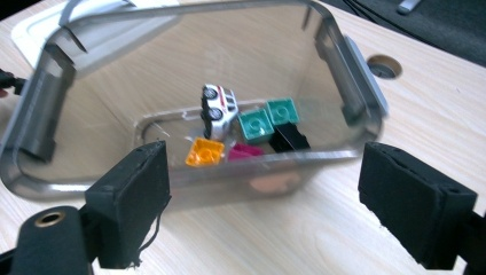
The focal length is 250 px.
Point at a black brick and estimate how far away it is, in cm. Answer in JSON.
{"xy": [289, 138], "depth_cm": 26.1}
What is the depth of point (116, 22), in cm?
21.9
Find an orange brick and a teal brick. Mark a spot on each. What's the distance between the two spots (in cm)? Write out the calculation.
Orange brick: pixel (205, 151), depth ~ 26.6 cm
Teal brick: pixel (256, 126), depth ~ 28.6 cm
Difference across the image ~ 6.1 cm
Depth difference = 28.6 - 26.6 = 2.0 cm
Distance = sqrt(difference across the image**2 + depth difference**2) = sqrt(6.1**2 + 2.0**2) = 6.4 cm
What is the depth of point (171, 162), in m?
0.29
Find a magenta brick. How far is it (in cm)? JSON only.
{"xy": [245, 151], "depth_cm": 26.2}
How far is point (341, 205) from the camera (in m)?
0.26
